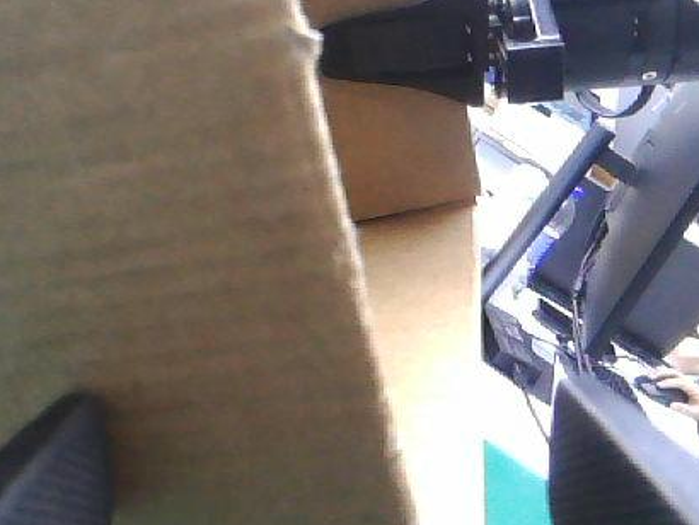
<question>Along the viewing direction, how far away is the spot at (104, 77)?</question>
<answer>10.0 centimetres</answer>
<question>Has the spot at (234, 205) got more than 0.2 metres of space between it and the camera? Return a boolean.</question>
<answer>False</answer>
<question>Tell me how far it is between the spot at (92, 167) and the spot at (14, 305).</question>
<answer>2.3 centimetres</answer>
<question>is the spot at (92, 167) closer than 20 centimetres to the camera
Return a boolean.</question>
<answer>True</answer>
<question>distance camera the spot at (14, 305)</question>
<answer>11.2 centimetres</answer>
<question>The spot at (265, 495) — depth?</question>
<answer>11.7 centimetres</answer>
